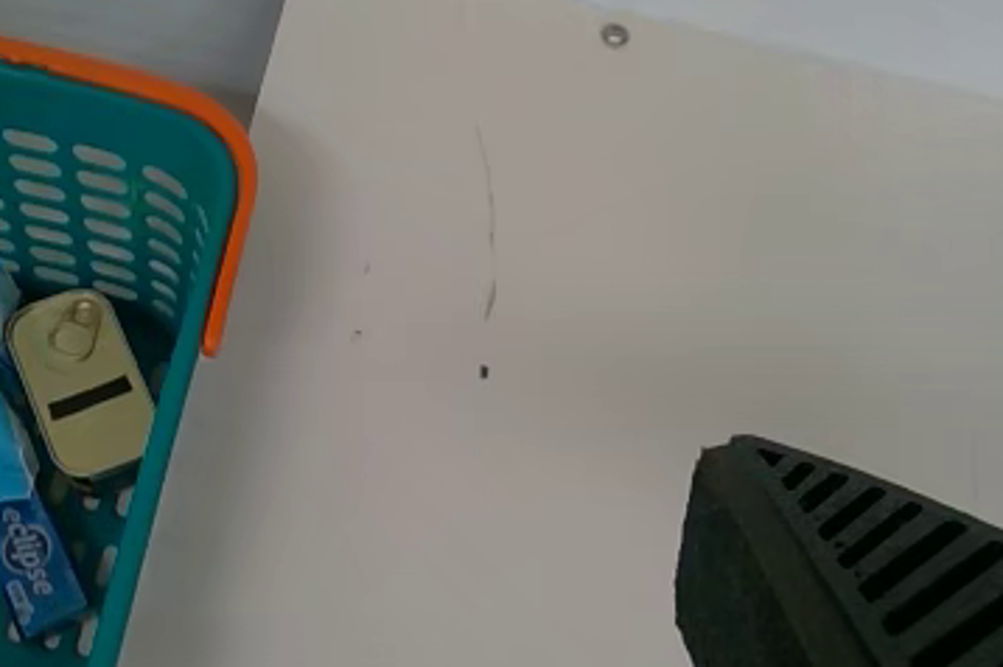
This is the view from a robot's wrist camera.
If this photo were flipped left-to-right, on which side would the yellow tin at x=79, y=382 appear, right or left?
right
Would the basket at x=200, y=138 have to move leftward in the picture to reach its centre?
no
